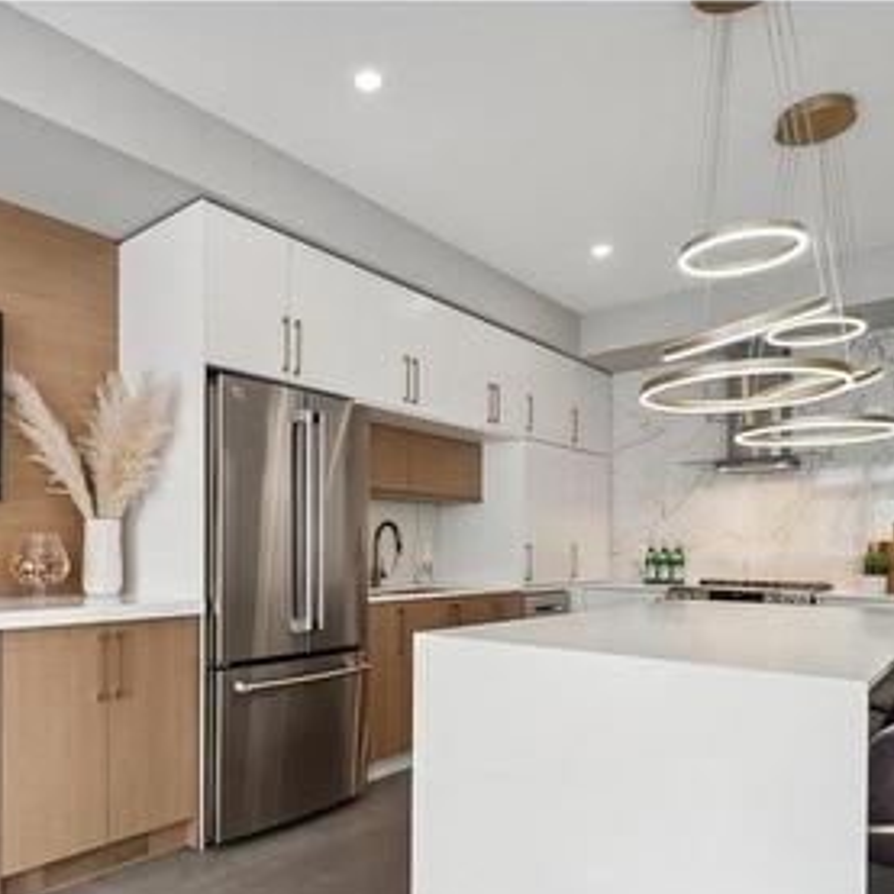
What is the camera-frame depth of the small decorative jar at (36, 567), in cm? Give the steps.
Edge pixels: (41, 531), (41, 596)
Physical size across the view ~ 24.5 cm
Size in the image = 596 - 531 = 65 px
Focal length ~ 730 px
Distance from the camera = focal length * physical size / size in the image = 730 * 24.5 / 65 = 275.2 cm
